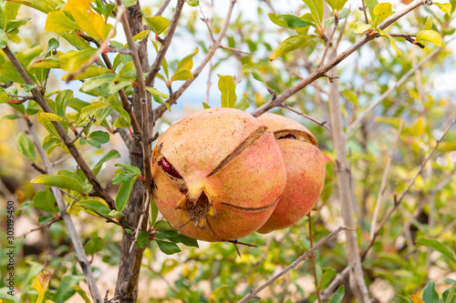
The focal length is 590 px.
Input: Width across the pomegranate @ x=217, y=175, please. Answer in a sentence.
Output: The pomegranate @ x=217, y=175 is roughly 87 millimetres across.
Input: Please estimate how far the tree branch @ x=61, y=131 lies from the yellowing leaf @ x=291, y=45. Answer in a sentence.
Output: A straight line from the tree branch @ x=61, y=131 to the yellowing leaf @ x=291, y=45 would be 178 millimetres long.
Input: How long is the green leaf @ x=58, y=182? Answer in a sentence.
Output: A ruler laid along the green leaf @ x=58, y=182 would read about 39 millimetres.
